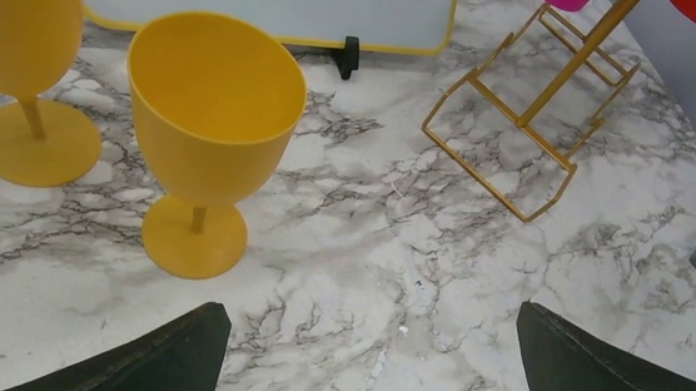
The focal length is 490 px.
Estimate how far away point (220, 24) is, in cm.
25.4
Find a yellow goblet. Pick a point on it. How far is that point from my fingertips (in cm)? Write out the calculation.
Where the fingertips would meet: at (372, 314), depth ≈ 14.9 cm
Yellow goblet: at (219, 92), depth ≈ 28.4 cm
Forward = object depth − fingertip depth = 28.4 − 14.9 = 13.5 cm
Right of the fingertips ≈ -9.5 cm
Down from the fingertips ≈ -11.2 cm
Total distance = √(forward² + right² + down²) = √(13.5² + (-9.5)² + (-11.2)²) = 19.9 cm
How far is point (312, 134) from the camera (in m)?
0.454
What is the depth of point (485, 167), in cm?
52.9
